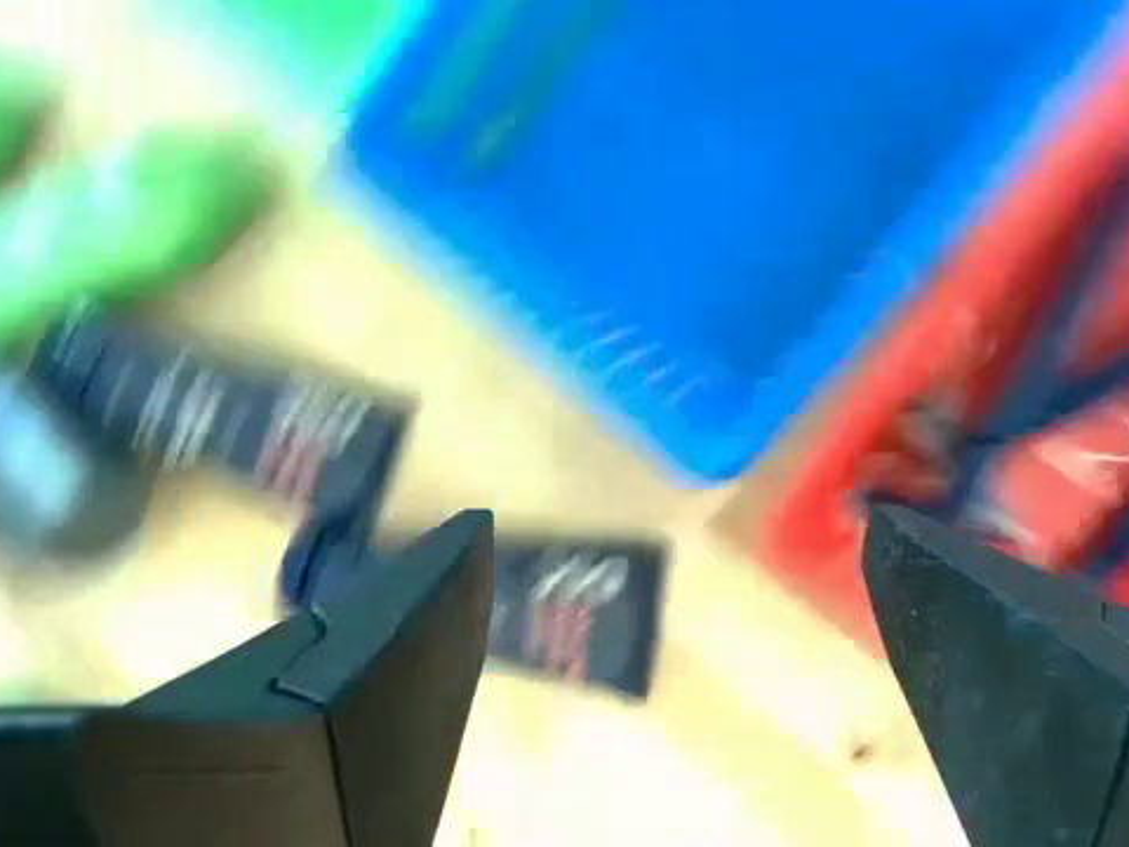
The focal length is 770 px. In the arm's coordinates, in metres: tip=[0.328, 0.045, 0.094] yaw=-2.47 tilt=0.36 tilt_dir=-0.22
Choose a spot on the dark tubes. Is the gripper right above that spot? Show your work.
Dark tubes: pixel (570, 605)
Going straight down, the gripper lands at: (732, 496)
Offset right in the picture ≈ -0.049 m
Offset up in the picture ≈ -0.041 m
Picture right, in the arm's axes = (cos(yaw), sin(yaw)) = (cos(-2.47), sin(-2.47)) = (-0.783, -0.622)
Picture up, in the arm's axes = (-sin(yaw), cos(yaw)) = (0.622, -0.783)
Move = offset right × picture right + offset up × picture up = -0.049 × (-0.783, -0.622) + (-0.041) × (0.622, -0.783) = (0.013, 0.063) m
New position = tip + move = (0.328, 0.045) + (0.013, 0.063) = (0.341, 0.108) m
Distance to move = √(0.013² + 0.063²) = 0.064 m
Lined up (within 0.02 m)? 0.064 ≥ 0.02, so no
